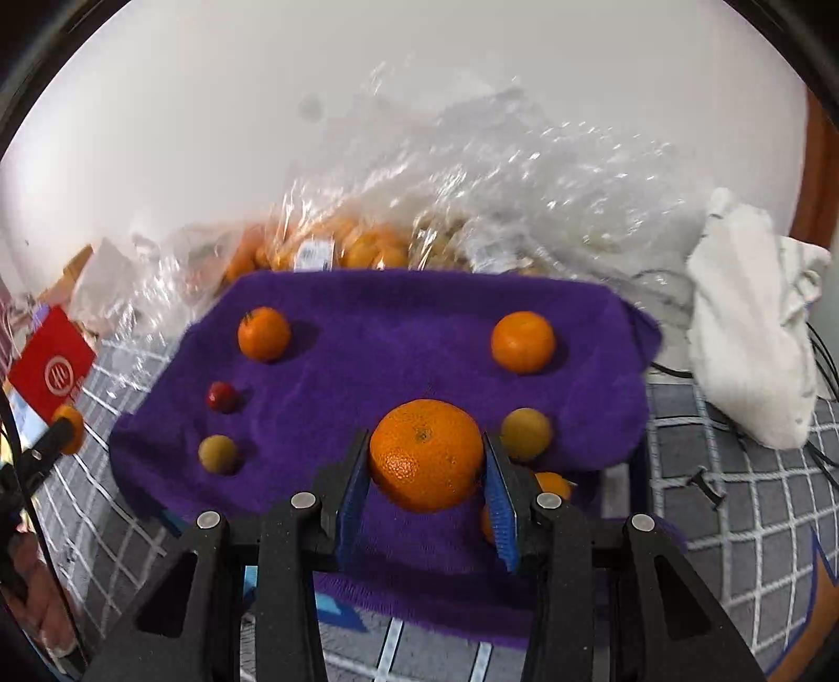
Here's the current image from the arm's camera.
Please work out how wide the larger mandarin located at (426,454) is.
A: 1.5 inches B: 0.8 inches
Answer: A
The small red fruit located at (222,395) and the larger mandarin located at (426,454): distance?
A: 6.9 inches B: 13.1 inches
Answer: A
